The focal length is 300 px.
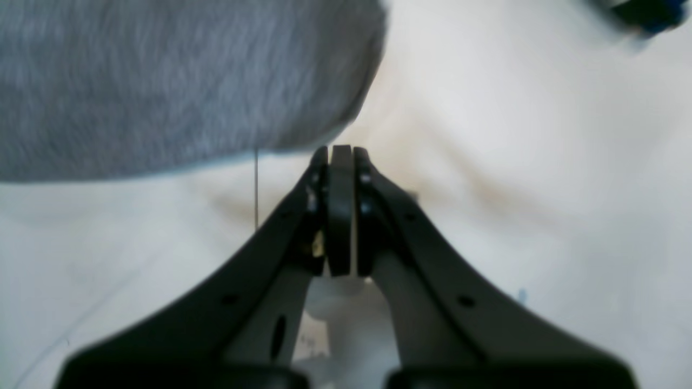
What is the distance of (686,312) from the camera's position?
17.0cm

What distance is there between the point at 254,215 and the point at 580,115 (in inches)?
7.55

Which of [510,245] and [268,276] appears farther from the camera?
[510,245]

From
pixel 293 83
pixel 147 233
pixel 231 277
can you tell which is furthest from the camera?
pixel 147 233

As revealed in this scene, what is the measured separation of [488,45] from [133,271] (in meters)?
0.254

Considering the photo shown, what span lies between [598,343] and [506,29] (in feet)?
0.628

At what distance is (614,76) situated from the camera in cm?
15.5

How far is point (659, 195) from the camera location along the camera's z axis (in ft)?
0.530

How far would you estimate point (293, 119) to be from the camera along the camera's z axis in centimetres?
14.3

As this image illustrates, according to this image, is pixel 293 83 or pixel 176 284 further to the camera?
pixel 176 284

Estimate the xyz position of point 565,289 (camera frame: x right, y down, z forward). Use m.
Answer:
(0.129, 0.055, 0.173)

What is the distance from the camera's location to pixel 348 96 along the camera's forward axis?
141 mm

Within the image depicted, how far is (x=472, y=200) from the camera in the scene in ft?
0.555

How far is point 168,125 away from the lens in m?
0.151

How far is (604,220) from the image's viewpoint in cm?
16.6

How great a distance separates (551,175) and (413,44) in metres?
0.105

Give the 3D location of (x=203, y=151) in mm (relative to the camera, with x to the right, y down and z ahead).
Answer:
(-76, -23, 156)
